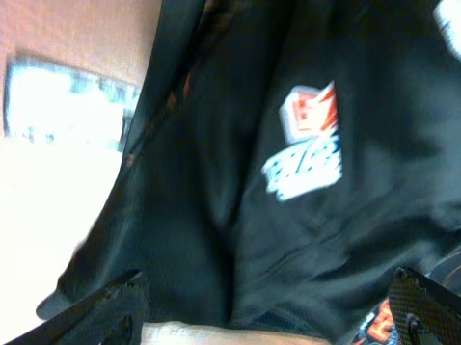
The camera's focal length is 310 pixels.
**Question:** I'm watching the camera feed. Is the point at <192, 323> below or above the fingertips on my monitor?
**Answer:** Below.

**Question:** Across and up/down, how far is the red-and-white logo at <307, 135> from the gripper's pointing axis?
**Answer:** Right 2cm, then up 2cm.

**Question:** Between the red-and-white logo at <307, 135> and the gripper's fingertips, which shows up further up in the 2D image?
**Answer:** The red-and-white logo at <307, 135>.

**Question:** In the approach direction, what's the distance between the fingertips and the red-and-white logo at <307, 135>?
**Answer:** Approximately 8cm.

